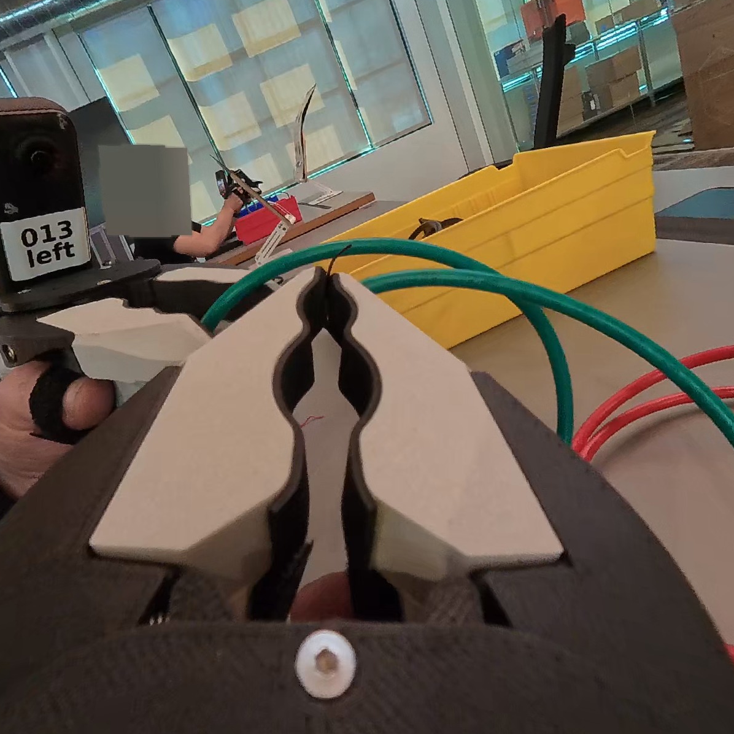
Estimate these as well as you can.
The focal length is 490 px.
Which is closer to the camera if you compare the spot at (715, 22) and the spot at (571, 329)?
The spot at (571, 329).
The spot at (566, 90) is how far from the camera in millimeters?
4778 mm.
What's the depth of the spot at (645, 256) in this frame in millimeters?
456 mm.
